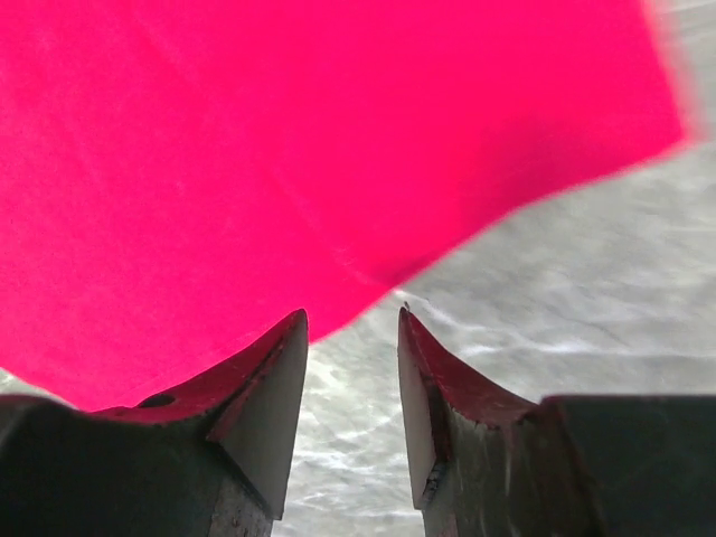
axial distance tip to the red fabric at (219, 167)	5.5 cm
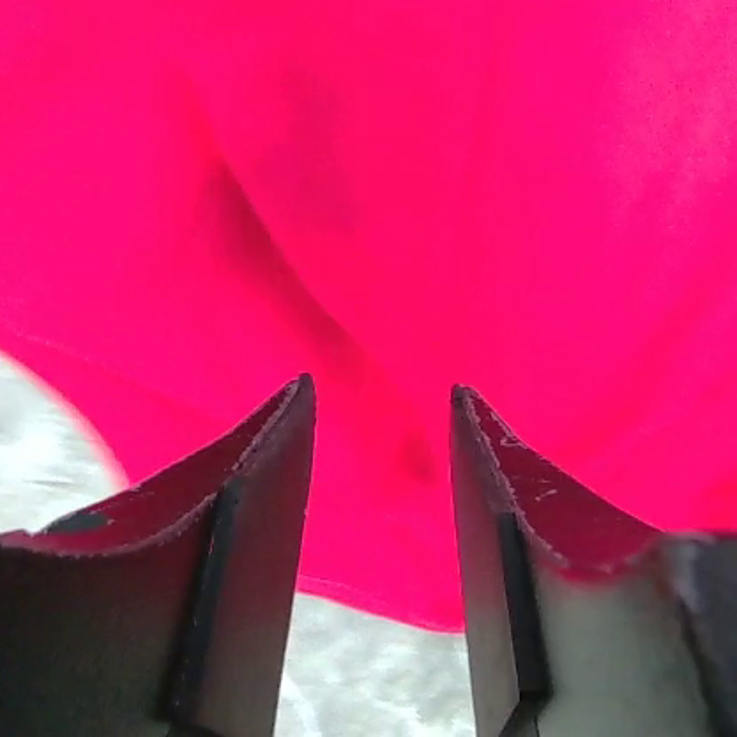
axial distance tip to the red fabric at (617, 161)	10.2 cm
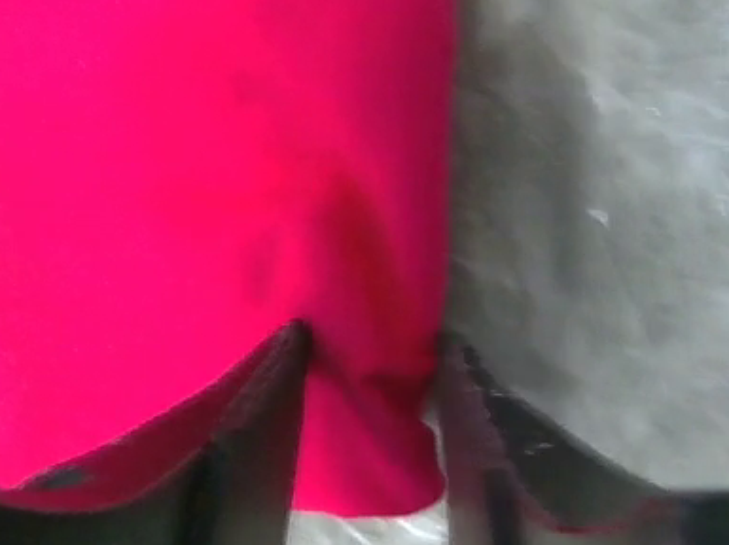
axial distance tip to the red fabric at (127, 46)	4.0 cm
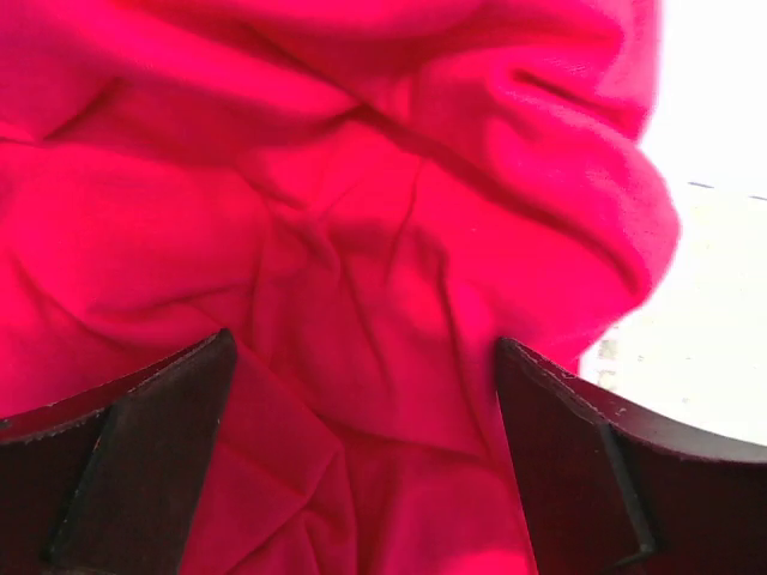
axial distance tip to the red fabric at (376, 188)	3.7 cm
